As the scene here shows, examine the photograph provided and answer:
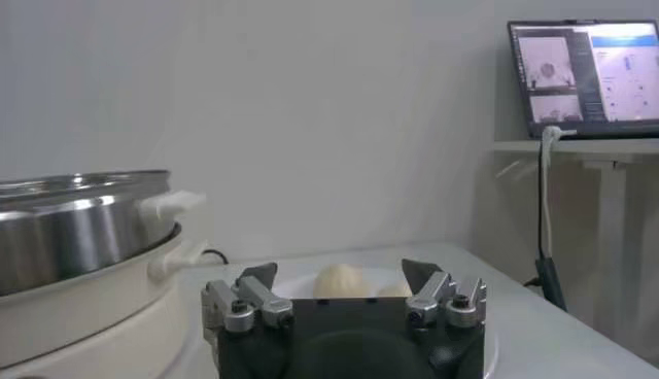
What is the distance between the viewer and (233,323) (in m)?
0.14

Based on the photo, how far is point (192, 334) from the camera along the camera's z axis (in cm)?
45.4

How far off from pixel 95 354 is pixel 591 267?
103.6cm

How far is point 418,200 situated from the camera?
0.79 meters

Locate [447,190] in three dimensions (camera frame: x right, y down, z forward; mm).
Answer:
(271, -13, 798)

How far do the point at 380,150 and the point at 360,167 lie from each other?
0.188 feet

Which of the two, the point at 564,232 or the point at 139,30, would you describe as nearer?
the point at 139,30

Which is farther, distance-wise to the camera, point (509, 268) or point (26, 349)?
point (509, 268)

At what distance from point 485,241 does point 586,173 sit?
0.951 feet

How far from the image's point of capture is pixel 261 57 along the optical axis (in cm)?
68.3

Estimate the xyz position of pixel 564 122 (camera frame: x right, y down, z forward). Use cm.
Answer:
(48.4, -15.3, 69.8)

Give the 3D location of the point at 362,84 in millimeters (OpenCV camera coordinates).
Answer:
(66, -237, 728)

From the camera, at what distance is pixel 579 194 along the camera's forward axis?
82.1 cm

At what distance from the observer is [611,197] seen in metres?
0.58

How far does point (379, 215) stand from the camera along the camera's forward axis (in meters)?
0.78

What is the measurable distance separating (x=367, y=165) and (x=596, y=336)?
1.602 feet

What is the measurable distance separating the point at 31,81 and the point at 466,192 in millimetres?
919

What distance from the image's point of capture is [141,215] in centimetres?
32.4

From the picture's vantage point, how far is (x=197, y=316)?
1.650 ft

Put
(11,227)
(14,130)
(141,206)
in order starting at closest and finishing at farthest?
(11,227) < (141,206) < (14,130)

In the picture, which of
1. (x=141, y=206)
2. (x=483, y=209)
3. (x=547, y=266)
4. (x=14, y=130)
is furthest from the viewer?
(x=483, y=209)

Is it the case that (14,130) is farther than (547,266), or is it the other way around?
(14,130)

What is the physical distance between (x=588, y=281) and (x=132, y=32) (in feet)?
3.89
